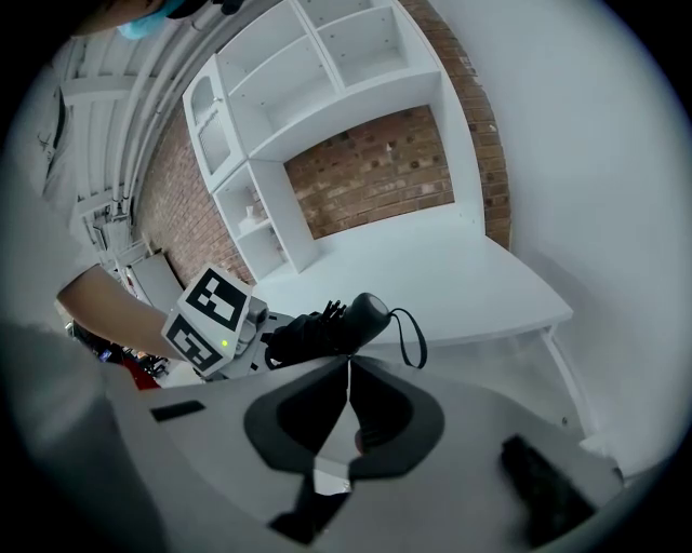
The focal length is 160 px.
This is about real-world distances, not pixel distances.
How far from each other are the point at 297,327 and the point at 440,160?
2.830 feet

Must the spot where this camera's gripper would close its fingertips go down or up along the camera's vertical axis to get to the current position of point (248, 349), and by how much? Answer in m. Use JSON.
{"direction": "down", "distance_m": 0.028}

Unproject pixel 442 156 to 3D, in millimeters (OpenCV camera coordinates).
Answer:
(432, -535, 585)

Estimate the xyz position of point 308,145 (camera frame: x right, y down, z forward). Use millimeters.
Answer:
(-176, -577, 612)

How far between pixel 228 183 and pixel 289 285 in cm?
54.5

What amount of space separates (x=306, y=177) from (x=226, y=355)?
0.909 metres

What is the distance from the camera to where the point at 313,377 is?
0.243 feet

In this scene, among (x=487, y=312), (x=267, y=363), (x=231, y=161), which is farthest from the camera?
(x=231, y=161)

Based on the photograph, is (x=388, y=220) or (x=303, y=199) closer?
(x=388, y=220)

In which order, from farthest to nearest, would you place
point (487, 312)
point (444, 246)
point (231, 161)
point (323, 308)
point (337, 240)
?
point (337, 240)
point (231, 161)
point (444, 246)
point (323, 308)
point (487, 312)

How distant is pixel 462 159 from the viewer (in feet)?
1.290

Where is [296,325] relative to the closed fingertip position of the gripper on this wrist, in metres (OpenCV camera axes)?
(-0.052, 0.008, 0.072)

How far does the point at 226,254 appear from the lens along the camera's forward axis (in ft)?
4.027

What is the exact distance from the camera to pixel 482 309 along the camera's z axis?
0.713ft

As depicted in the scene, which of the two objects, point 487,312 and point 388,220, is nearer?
point 487,312

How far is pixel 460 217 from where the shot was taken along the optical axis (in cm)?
58.1

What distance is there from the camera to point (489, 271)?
0.929ft

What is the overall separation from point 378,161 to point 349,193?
21.4 centimetres

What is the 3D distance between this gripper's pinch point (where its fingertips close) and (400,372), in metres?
0.046

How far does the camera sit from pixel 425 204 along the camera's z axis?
2.345ft

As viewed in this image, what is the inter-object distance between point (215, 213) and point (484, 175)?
1.780 metres

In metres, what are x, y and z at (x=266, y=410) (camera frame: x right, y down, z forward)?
(-0.029, 0.049, 0.044)

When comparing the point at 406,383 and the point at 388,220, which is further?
the point at 388,220

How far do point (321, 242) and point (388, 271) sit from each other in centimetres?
51.4

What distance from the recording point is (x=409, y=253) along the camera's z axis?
0.507m

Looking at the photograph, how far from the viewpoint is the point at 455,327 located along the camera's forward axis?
0.213 metres

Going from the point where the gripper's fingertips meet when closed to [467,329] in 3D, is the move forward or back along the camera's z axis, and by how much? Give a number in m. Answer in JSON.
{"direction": "forward", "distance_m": 0.094}
